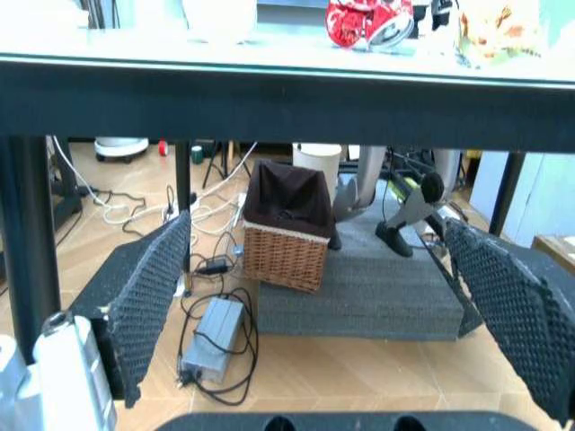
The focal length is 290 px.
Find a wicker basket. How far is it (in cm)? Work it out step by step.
Position in the image: (284, 258)
Edges: (245, 249), (322, 266)
Apparent size = sqrt((322 - 245)**2 + (266 - 249)**2) = 79 px
Real size ~ 27.9 cm
Distance = focal length * real size / apparent size = 290 * 27.9 / 79 = 102.4 cm
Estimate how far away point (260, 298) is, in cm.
103.7
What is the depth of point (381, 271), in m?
1.187
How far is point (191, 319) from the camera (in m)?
1.106
